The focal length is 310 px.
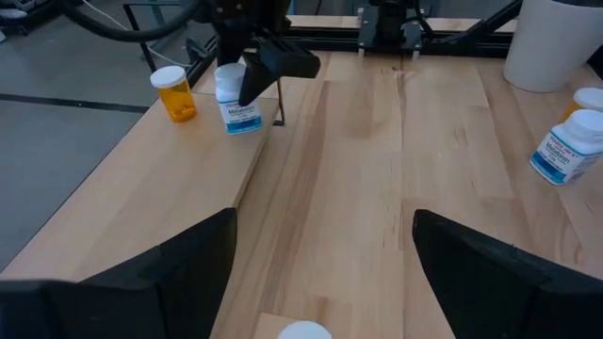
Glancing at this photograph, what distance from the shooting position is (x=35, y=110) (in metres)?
2.076

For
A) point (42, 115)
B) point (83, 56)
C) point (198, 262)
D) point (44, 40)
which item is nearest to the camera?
point (198, 262)

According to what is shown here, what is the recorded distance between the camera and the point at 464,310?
80 millimetres

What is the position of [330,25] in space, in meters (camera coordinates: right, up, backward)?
(0.064, 0.350, -0.725)

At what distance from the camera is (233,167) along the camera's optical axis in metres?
0.373

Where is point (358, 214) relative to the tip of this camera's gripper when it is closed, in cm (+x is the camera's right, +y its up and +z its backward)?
(5.7, -3.2, -26.0)

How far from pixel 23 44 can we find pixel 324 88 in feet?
11.935

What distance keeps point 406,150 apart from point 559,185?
0.624 feet

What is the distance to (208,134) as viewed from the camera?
41.7 centimetres

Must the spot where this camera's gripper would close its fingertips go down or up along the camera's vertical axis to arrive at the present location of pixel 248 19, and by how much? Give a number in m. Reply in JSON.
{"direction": "up", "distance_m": 0.170}

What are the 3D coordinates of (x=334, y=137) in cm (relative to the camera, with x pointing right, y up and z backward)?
(4.7, 5.4, -46.7)

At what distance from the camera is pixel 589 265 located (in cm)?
31.3

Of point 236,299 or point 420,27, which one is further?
point 420,27

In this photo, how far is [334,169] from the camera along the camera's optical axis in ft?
1.381

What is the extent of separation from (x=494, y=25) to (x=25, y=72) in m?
3.275

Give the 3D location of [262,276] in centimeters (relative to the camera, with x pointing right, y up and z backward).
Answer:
(-4.4, -11.1, -32.4)

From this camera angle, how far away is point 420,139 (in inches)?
17.75

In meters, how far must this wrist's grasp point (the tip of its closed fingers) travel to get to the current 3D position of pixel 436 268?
0.036

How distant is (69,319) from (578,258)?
0.431 metres

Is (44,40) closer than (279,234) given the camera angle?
No

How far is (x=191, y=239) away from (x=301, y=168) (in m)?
0.349

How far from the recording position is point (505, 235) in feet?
1.115

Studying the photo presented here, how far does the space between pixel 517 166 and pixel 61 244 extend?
1.809 feet

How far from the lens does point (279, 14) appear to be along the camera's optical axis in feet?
1.004

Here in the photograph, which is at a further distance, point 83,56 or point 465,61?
point 83,56

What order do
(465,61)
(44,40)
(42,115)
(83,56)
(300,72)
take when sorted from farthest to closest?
(44,40) > (83,56) > (42,115) > (465,61) > (300,72)

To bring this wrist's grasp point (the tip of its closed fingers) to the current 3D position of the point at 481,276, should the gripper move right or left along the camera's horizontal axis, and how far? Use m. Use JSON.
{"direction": "right", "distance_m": 0.033}
